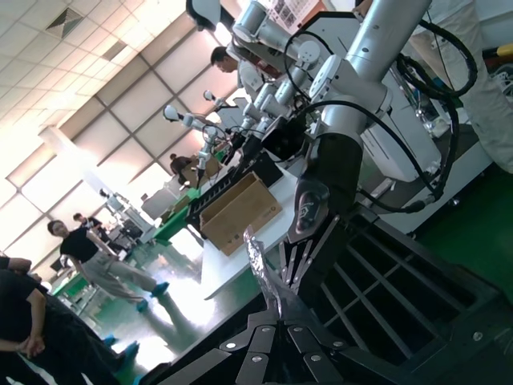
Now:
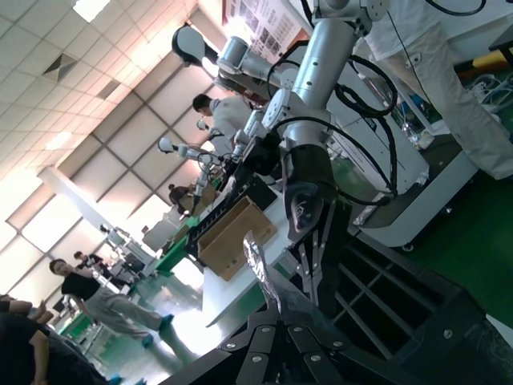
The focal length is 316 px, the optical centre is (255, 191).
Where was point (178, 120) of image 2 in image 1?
[184, 88]
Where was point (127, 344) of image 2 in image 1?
[122, 307]
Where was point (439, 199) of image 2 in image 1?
[448, 190]
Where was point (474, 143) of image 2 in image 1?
[493, 134]
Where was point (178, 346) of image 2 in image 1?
[172, 313]
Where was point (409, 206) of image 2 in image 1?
[416, 195]
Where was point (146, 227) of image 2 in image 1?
[145, 195]
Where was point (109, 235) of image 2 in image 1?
[108, 200]
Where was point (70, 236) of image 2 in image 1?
[69, 197]
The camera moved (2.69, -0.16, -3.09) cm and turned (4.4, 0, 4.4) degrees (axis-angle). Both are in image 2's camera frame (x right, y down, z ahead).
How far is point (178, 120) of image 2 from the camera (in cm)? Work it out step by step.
Same point in image 1: (184, 88)
Lens distortion: small
Corrected for the turn = (184, 88) rotated by (-4.4, 0, -4.4) degrees = (179, 120)
Parallax in x = 179 - 178 = 1 px, too small to triangulate
Depth by eye ≈ 675.2 cm
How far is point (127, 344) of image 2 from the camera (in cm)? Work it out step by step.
Same point in image 1: (122, 307)
Lens distortion: small
Corrected for the turn = (122, 307) rotated by (-4.4, 0, -4.4) degrees = (128, 346)
Parallax in y = 346 - 344 = 2 px, too small to triangulate
Depth by eye ≈ 423.6 cm
